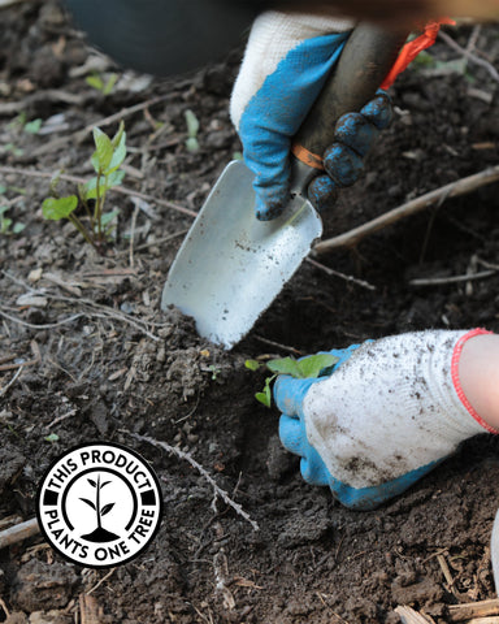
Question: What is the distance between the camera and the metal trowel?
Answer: 688 mm.

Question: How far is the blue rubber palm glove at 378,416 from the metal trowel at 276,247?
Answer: 160 mm.

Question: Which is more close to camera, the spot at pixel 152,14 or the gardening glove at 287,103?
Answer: The spot at pixel 152,14.

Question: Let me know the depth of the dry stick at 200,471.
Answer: 630 mm.

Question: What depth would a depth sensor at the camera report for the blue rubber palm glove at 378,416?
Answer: 583 mm.

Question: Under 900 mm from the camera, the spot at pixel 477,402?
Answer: Yes.

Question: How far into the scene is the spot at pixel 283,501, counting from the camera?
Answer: 638 mm.

